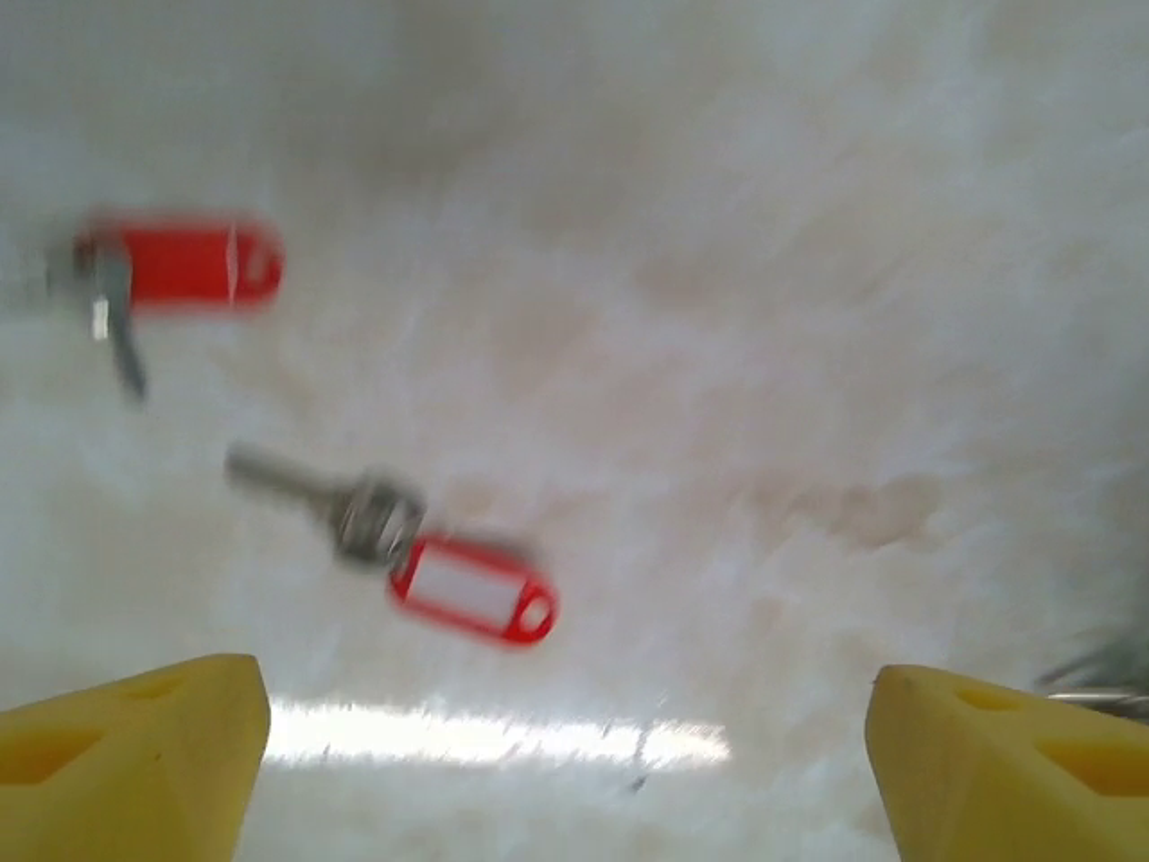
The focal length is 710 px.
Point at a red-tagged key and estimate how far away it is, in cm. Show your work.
Pixel: (473, 588)
Edge pixels: (405, 566), (558, 614)
Size in the image = √((558 - 405)² + (614 - 566)²) = 160 px
Physical size ≈ 4.5 cm
Depth = focal length · physical size / size in the image = 710 · 4.5 / 160 = 20.0 cm
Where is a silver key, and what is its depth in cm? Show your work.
Pixel: (372, 516)
Edge pixels: (225, 464), (413, 536)
Size in the image = √((413 - 225)² + (536 - 464)²) = 201 px
Physical size ≈ 5.3 cm
Depth = focal length · physical size / size in the image = 710 · 5.3 / 201 = 18.7 cm
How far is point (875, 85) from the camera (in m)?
0.225
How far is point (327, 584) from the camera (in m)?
0.195
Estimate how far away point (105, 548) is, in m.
0.179
